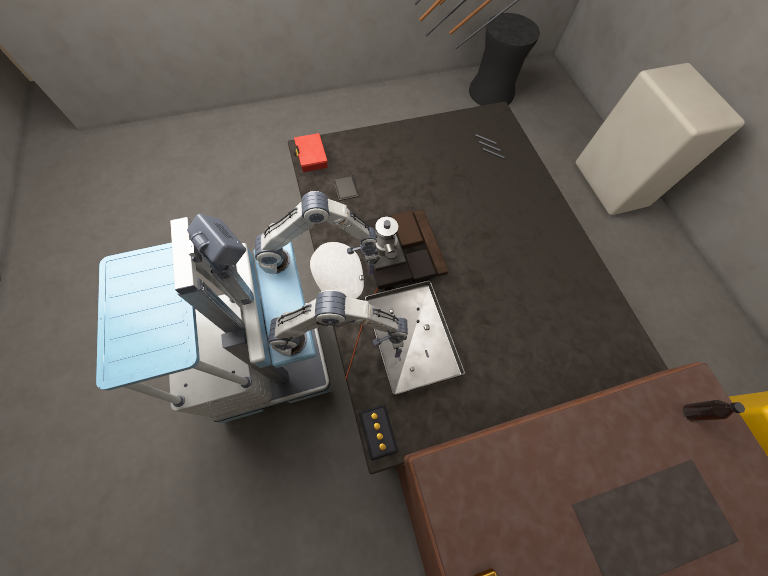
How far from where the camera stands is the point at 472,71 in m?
3.578

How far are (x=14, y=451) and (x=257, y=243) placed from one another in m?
2.074

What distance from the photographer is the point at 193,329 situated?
121.9 centimetres

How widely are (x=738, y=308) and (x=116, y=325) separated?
3778 millimetres

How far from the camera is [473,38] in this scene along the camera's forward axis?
3.338m

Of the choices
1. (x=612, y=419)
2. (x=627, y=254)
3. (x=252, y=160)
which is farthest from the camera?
(x=252, y=160)

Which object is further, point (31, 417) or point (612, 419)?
point (31, 417)

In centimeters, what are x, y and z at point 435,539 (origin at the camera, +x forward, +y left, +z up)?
(117.8, -17.0, -83.2)

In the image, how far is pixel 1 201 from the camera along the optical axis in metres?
2.646

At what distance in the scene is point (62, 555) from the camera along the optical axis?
186.7 cm

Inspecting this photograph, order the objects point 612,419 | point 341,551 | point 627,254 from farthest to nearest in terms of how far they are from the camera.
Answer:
point 627,254 → point 341,551 → point 612,419

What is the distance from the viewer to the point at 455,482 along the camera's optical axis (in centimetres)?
124.6

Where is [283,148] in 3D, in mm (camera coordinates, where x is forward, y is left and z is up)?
(3068, 866, 1202)

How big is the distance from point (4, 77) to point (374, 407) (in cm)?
413.5

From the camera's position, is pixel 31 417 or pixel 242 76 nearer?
pixel 31 417

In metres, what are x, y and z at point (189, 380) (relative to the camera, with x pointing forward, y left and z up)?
(1.657, 0.905, -0.431)

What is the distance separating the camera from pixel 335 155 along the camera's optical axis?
2143 millimetres

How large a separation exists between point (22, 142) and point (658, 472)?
4753 millimetres

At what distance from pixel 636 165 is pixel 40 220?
4.415 meters

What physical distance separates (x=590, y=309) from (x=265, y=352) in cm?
156.1

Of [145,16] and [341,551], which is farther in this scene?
[145,16]

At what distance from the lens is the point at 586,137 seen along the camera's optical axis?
326.2cm

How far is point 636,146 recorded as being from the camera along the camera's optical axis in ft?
8.241
